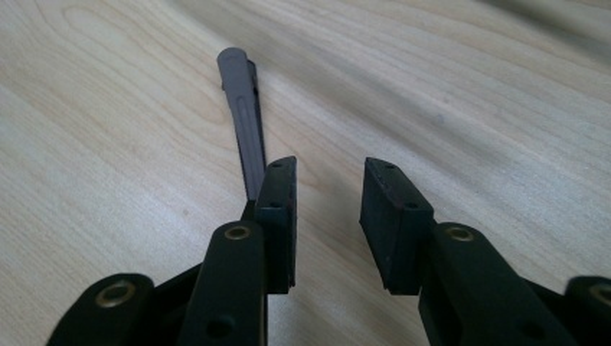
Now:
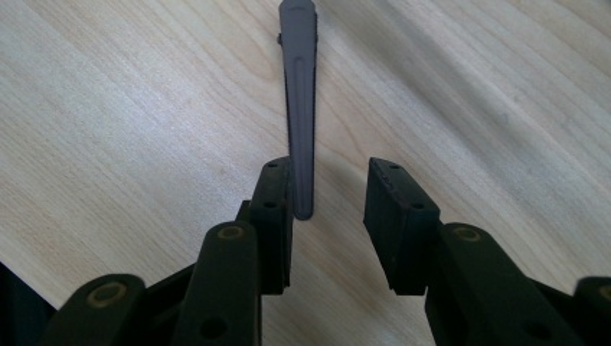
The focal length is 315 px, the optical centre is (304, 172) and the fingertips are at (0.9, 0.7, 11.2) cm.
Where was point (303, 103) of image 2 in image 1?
[250, 134]
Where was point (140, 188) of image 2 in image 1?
[110, 240]
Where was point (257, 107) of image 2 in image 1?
[212, 148]
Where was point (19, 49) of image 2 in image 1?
[13, 135]
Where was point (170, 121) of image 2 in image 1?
[137, 174]
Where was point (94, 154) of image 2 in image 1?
[68, 215]
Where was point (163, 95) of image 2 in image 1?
[130, 152]
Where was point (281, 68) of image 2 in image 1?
[229, 110]
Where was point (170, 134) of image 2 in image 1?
[137, 185]
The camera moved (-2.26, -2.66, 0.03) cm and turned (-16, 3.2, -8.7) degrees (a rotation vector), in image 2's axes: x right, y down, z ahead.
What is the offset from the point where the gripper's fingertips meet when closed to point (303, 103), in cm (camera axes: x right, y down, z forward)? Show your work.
Match in image 1: (250, 134)
Lens distortion: small
Without the rotation = (250, 134) rotated by (16, -3.2, 8.7) degrees = (241, 28)
Shift in y = 28 - 103 = -75 px
Pixels from centre = 28 - 172 = -144 px
Depth = (focal length * move down - pixels from centre * move ahead) / shift = (315 * (-2.66) - (-144) * 0.03) / (-75) = (-837.9 - (-4.32)) / (-75) = -833.58 / (-75) = 11.1 cm
Right of the camera = (x - centre x) * depth / focal length = (303 - 304) * 11.1 / 315 = 0.0 cm
Down from the camera = (y - centre y) * depth / focal length = (103 - 172) * 11.1 / 315 = -2.4 cm
From the fingertips = (right, down, depth) - fingertips = (0.0, -2.4, 11.1) - (0.9, 0.7, 11.2) = (-0.9, -3.1, -0.1) cm
If I closed now, would that point be between the fingertips? no
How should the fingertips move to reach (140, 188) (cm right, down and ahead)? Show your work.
Match in image 1: (110, 240)
Lens distortion: small
Without the rotation = (110, 240) rotated by (16, -3.2, 8.7) degrees = (85, 120)
Shift in y = 120 - 188 = -68 px
Pixels from centre = 120 - 172 = -52 px
Depth = (focal length * move down - pixels from centre * move ahead) / shift = (315 * (-2.66) - (-52) * 0.03) / (-68) = (-837.9 - (-1.56)) / (-68) = -836.34 / (-68) = 12.3 cm
Right of the camera = (x - centre x) * depth / focal length = (140 - 304) * 12.3 / 315 = -6.4 cm
Down from the camera = (y - centre y) * depth / focal length = (188 - 172) * 12.3 / 315 = 0.6 cm
From the fingertips = (right, down, depth) - fingertips = (-6.4, 0.6, 12.3) - (0.9, 0.7, 11.2) = (-7.3, -0.1, 1.1) cm
If I closed now, would that point be between the fingertips? no
